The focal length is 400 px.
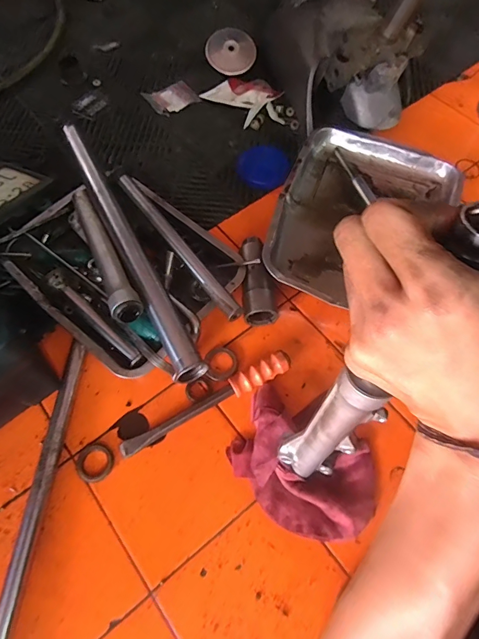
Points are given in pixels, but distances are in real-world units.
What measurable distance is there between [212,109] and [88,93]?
0.28m

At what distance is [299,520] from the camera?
51.3 cm

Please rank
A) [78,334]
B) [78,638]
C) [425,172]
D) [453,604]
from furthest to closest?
1. [425,172]
2. [78,334]
3. [78,638]
4. [453,604]

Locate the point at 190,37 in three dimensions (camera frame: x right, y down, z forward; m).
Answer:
(-0.126, -0.719, 1.020)

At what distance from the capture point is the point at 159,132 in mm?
839

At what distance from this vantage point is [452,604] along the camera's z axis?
0.17 meters

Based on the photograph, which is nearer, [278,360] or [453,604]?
[453,604]

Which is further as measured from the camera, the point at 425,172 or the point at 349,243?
the point at 425,172

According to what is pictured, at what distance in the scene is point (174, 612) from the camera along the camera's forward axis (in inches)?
18.70

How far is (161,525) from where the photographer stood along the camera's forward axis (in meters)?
0.52

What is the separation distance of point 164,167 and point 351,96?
388mm

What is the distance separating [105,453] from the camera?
1.818 feet

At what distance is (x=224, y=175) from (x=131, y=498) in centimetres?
59.5

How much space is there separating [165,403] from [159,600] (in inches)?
9.39

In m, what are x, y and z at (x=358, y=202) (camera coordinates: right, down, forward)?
(0.227, -0.222, 0.759)

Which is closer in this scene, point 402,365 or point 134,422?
point 402,365

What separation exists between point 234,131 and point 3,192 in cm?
46.2

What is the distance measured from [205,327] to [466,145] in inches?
26.27

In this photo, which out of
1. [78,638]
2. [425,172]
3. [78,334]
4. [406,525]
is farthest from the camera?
[425,172]

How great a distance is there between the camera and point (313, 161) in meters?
0.77

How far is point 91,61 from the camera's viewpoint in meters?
0.92

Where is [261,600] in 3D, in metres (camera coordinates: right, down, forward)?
(0.026, 0.338, 0.482)

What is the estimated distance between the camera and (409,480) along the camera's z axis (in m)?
0.21
